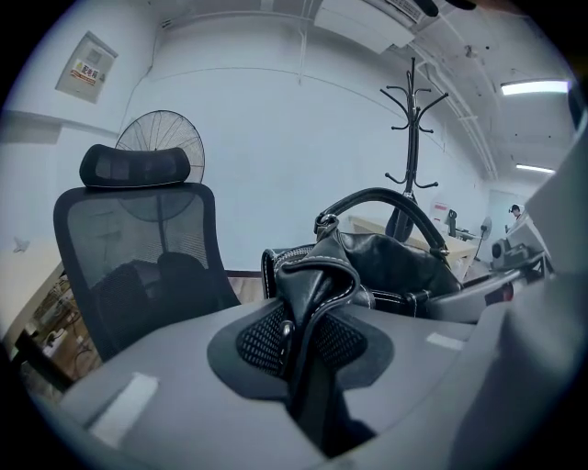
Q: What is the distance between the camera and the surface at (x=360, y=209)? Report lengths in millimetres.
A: Roughly 1361 mm.
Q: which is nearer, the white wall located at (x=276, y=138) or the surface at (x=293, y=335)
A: The surface at (x=293, y=335).
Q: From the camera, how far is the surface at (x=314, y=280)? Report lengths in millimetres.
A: Roughly 84 mm.
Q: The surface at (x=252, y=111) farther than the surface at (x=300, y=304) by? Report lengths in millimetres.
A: Roughly 839 mm.
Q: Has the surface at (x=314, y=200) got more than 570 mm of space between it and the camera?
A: Yes.
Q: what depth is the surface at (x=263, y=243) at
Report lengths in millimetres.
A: Roughly 1286 mm.
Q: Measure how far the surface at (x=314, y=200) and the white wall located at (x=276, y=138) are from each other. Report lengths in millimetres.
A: Roughly 650 mm.
